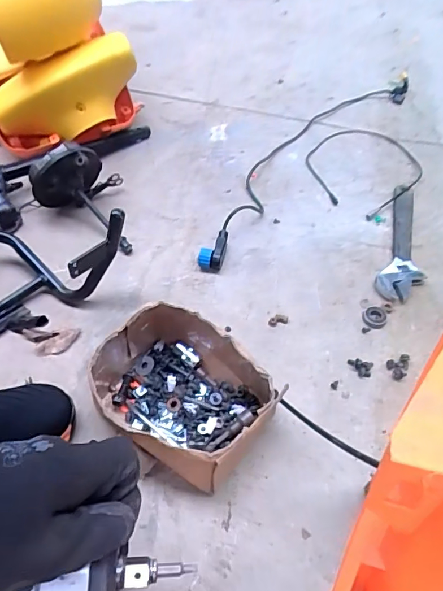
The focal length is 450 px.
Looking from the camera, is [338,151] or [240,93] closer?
[338,151]

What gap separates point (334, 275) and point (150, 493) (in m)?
0.428

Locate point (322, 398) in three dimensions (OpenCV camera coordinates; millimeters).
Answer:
(134, 136, 592)

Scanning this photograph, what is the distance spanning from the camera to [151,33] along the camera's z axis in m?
1.292

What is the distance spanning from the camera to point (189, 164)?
91.3 cm

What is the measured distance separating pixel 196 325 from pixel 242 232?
0.274 metres

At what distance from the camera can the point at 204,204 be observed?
2.727 feet

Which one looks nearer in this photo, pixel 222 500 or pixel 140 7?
pixel 222 500

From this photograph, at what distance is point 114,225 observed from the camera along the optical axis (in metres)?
0.596

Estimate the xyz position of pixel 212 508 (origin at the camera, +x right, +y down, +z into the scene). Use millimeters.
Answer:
(-10, 237, 497)

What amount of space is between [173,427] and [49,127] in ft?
2.181

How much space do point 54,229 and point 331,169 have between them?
554mm

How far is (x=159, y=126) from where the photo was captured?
99.9 cm

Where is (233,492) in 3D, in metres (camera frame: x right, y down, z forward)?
(0.013, 0.224, 0.508)

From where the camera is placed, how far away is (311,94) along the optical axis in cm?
114.7

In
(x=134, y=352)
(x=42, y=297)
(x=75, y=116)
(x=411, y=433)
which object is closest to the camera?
(x=411, y=433)

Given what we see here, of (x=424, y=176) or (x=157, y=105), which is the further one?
(x=157, y=105)

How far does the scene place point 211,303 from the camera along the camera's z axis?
2.265 ft

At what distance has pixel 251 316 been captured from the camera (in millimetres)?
670

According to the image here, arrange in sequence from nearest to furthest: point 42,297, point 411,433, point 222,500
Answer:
1. point 411,433
2. point 222,500
3. point 42,297

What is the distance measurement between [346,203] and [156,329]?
455mm

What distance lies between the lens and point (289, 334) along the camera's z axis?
0.653m

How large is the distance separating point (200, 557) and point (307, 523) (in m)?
0.120
